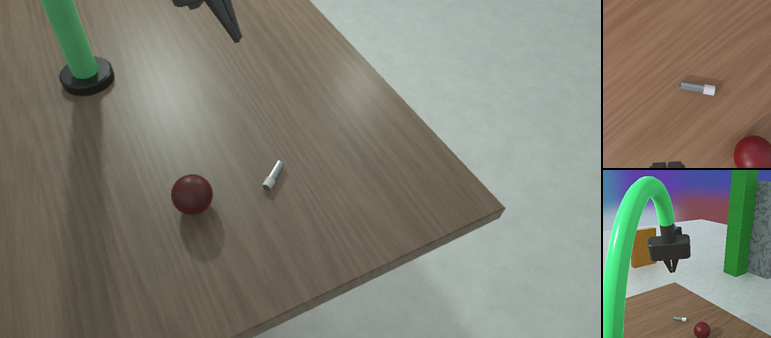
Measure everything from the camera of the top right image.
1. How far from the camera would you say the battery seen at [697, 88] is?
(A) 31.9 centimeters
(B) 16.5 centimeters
A
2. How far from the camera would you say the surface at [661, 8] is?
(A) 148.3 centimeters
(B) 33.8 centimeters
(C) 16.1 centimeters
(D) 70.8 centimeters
B
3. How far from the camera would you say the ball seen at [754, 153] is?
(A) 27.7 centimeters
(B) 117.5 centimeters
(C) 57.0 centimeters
A
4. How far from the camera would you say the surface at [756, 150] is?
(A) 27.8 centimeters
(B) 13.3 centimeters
A
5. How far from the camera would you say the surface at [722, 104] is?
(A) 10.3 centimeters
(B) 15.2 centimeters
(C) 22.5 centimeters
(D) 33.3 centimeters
D
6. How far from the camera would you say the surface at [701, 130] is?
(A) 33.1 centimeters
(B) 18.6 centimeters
A
